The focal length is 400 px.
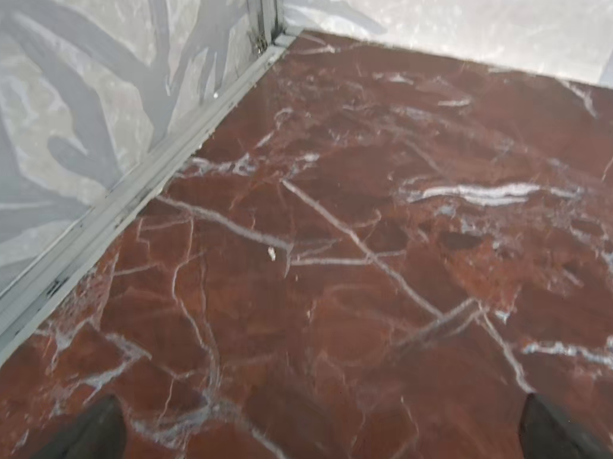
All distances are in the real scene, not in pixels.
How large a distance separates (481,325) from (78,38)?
32.6 centimetres

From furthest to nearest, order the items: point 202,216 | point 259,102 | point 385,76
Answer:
point 385,76, point 259,102, point 202,216

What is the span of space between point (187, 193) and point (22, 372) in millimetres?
130

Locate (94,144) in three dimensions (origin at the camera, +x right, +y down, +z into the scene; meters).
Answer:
(-0.173, -0.066, 0.330)

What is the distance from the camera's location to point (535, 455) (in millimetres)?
90

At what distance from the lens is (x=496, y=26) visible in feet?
1.32

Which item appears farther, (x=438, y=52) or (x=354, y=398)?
(x=438, y=52)

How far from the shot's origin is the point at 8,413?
20.1 cm

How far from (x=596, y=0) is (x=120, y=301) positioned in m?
0.47

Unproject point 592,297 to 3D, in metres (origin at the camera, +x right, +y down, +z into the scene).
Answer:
(0.167, 0.037, 0.231)

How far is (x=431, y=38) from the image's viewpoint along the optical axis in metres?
0.44

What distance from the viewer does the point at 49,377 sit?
21.1 cm

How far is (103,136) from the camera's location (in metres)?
0.34

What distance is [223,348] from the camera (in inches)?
8.59

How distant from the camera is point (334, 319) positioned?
0.23 m

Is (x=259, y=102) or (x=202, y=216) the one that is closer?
(x=202, y=216)

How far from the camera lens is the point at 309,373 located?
0.21m

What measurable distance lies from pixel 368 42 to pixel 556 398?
358mm

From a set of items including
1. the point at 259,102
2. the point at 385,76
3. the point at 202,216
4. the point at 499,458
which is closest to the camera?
the point at 499,458

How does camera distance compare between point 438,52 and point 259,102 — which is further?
point 438,52

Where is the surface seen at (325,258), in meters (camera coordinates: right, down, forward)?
(0.013, 0.016, 0.251)

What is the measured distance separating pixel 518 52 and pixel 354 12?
18.9 cm

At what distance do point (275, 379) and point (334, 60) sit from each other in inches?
12.12
